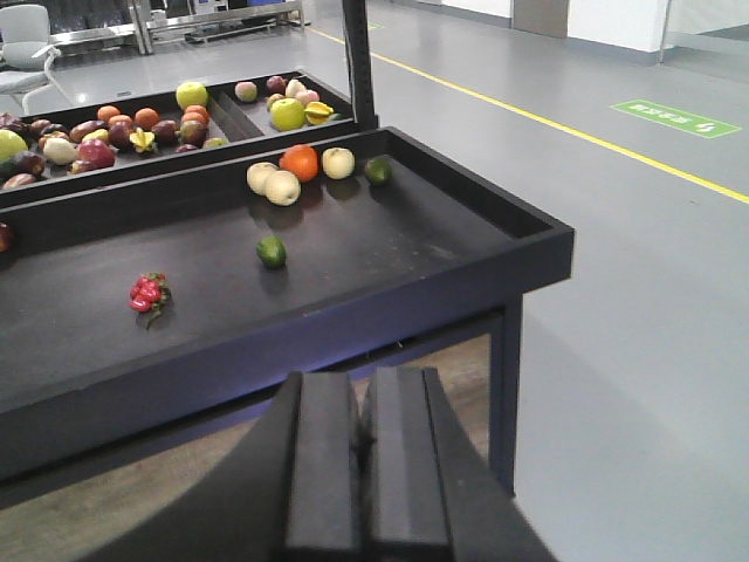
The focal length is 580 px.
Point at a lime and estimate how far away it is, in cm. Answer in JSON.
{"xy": [272, 251], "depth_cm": 104.7}
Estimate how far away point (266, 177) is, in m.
1.312
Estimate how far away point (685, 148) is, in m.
3.088
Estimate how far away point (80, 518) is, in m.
0.908
